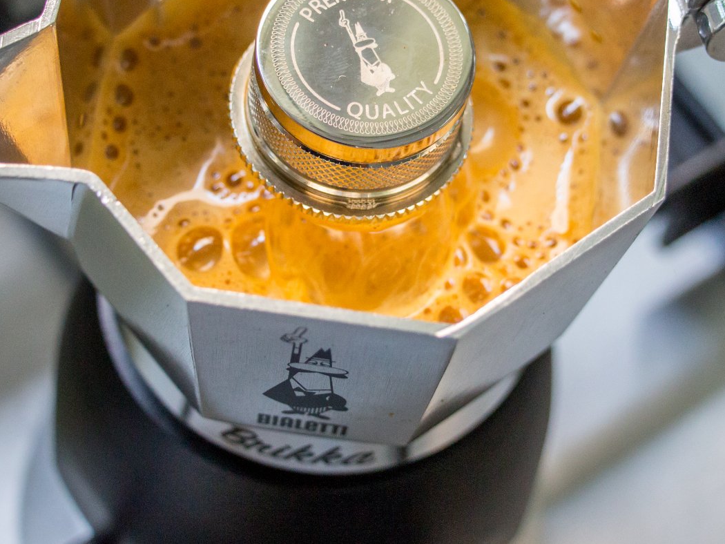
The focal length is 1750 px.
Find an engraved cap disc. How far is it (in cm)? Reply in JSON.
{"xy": [364, 61], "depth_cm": 22.9}
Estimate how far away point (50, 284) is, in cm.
33.0
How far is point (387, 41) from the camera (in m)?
0.23
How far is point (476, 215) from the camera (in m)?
0.26
